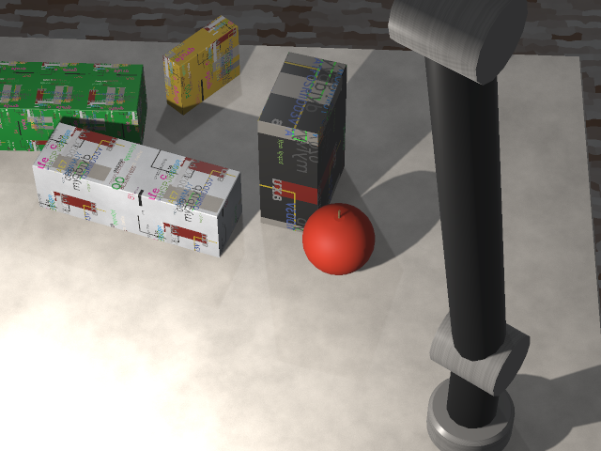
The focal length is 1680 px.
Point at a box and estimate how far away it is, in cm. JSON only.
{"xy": [301, 140], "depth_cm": 168.3}
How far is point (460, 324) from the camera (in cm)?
145.4
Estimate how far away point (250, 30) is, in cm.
305.8
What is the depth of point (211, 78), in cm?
190.6
